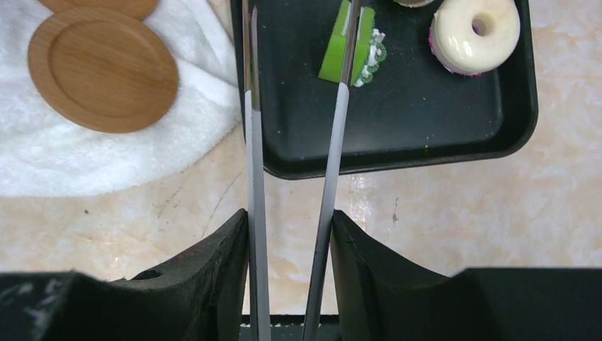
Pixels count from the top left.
> To make the white doughnut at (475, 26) bump the brown disc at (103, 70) by a sideways shove, should the shove go rightward or leftward, as the camera sees it?
(A) leftward
(B) rightward
(A)
> Starting at the brown disc in the picture, which direction, right or left, leads horizontally to the white doughnut?
(A) right
(B) left
(A)
